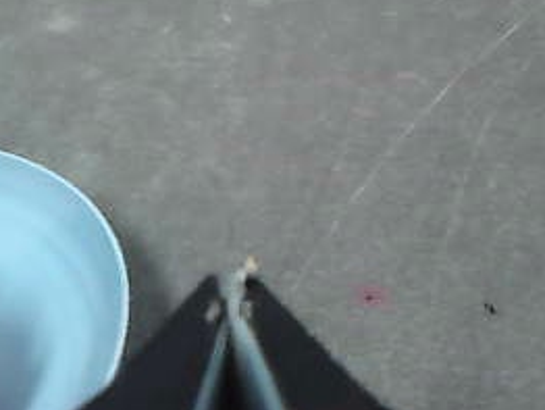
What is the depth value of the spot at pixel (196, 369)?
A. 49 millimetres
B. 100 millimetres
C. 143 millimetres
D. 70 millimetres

B. 100 millimetres

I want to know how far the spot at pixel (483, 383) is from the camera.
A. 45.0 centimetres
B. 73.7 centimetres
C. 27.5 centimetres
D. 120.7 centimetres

C. 27.5 centimetres

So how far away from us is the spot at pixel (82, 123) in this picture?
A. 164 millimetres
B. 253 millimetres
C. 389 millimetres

C. 389 millimetres

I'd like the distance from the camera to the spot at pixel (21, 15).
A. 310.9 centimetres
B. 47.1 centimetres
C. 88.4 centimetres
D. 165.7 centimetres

B. 47.1 centimetres

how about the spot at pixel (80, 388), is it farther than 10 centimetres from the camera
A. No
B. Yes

B. Yes

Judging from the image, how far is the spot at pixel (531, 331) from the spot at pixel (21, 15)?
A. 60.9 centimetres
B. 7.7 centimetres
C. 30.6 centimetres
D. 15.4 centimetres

C. 30.6 centimetres

